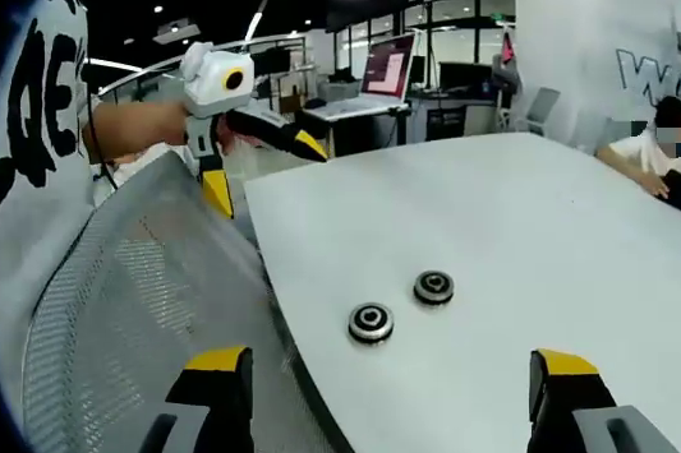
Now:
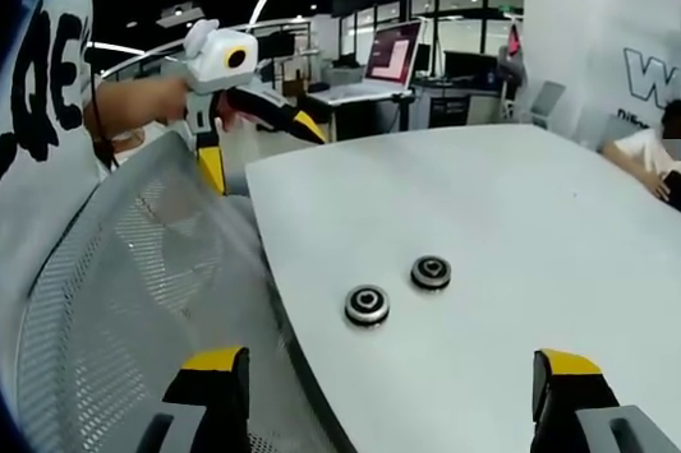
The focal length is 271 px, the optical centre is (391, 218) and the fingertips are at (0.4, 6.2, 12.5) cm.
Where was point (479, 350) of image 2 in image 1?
[482, 361]
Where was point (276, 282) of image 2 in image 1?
[278, 301]
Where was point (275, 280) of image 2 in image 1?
[277, 298]
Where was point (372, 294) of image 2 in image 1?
[376, 311]
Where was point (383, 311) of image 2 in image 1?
[387, 328]
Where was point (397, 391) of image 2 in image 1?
[402, 404]
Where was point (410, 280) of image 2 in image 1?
[413, 295]
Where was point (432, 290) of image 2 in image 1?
[435, 305]
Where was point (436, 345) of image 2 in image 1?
[440, 359]
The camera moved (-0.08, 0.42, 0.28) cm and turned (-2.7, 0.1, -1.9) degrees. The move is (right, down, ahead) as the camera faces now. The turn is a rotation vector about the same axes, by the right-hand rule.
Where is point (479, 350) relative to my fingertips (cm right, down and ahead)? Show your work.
Match in image 1: (482, 361)
Lens distortion: too large to triangulate
Depth by eye ≈ 21.9 cm
Right of the camera ≈ 8.1 cm
Down from the camera ≈ 12.1 cm
From the fingertips = (right, down, depth) − fingertips = (8.1, 12.1, 21.9) − (0.4, 6.2, 12.5) = (7.7, 5.9, 9.4) cm
Would the fingertips close on that exact spot? no
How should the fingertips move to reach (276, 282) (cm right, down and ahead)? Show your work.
Match in image 1: (278, 301)
Lens distortion: too large to triangulate
Depth by eye ≈ 27.7 cm
Right of the camera ≈ -12.9 cm
Down from the camera ≈ 7.1 cm
From the fingertips = (right, down, depth) − fingertips = (-12.9, 7.1, 27.7) − (0.4, 6.2, 12.5) = (-13.3, 0.9, 15.2) cm
Would the fingertips close on that exact spot? no
